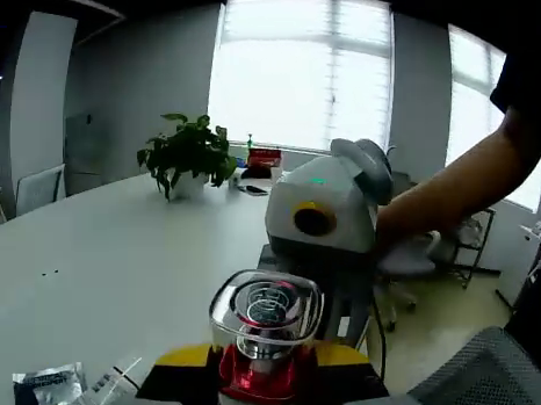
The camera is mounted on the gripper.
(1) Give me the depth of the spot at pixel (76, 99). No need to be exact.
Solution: 2.58 m.
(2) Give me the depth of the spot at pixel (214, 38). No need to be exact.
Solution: 2.17 m.
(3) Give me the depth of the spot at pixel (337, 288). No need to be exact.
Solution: 0.16 m.
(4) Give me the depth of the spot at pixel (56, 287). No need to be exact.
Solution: 0.31 m.
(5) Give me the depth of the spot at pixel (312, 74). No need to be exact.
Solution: 2.14 m.
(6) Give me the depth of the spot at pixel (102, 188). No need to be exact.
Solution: 1.02 m.
